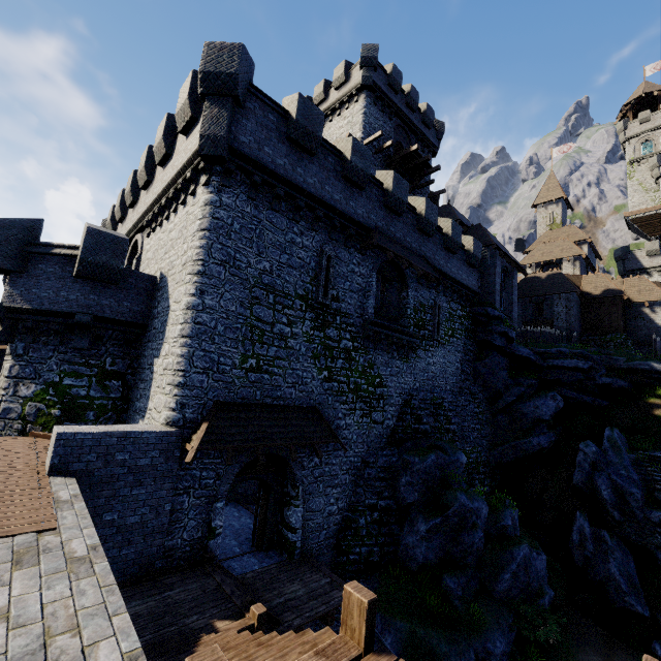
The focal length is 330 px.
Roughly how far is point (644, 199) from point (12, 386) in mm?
76052

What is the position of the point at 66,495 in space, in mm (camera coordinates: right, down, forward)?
(-5486, 3425, 6871)

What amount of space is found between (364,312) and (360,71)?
71.7 ft

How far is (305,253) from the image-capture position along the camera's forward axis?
1363 centimetres

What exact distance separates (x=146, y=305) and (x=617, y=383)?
31.4m

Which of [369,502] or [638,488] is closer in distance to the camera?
[369,502]

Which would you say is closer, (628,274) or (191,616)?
(191,616)

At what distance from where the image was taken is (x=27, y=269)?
12461 mm

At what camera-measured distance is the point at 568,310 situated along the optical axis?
32.0 metres

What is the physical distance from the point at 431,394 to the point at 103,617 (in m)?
17.7

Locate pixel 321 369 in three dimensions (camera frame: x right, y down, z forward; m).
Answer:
(-0.37, 1.63, 13.92)

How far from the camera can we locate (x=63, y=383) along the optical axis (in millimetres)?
12180

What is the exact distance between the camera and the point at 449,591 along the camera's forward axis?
12.5 m

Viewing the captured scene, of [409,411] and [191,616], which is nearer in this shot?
[191,616]

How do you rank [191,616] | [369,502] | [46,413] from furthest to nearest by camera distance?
[369,502], [46,413], [191,616]

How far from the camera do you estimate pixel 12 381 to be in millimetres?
12266

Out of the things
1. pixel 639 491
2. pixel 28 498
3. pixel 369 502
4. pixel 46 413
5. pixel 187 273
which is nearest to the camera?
pixel 28 498

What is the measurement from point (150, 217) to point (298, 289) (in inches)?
333

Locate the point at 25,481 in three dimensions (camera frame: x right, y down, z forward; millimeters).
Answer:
(-6702, 3323, 7258)

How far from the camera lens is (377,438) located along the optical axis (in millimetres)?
16109

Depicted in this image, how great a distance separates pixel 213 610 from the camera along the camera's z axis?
7.97 m

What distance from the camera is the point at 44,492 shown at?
6.81 meters

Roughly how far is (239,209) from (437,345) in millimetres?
14096
